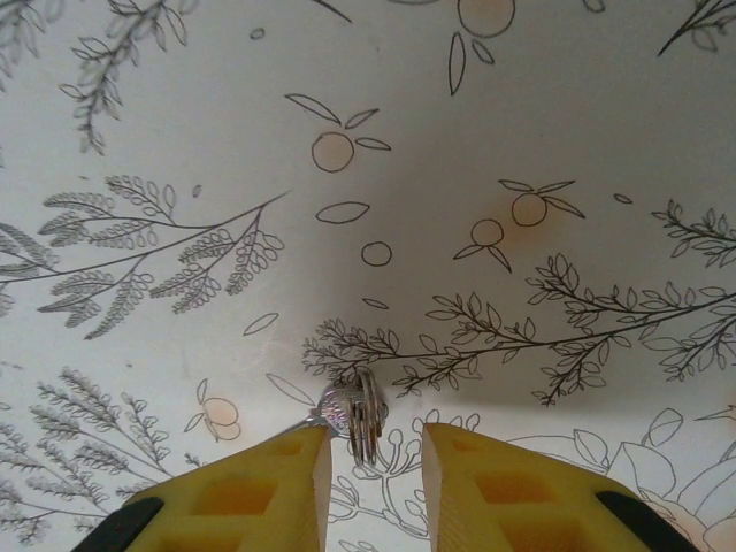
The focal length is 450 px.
Along the viewing direction, how far away is the spot at pixel (704, 405)?

Around 9.5 cm

Compute the depth of the spot at pixel (32, 266) in camera coordinates.

Around 11.1 cm

Farther one, the spot at pixel (400, 21) or the spot at pixel (501, 377)?

The spot at pixel (501, 377)

What distance separates the spot at pixel (237, 414) from the camera?

Around 11.6 cm

What's the camera depth reading for the spot at pixel (493, 139)?

Around 8.4 cm

Taking 10 cm as the threshold, is the spot at pixel (654, 124) beyond it from the camera? (yes/no)

No

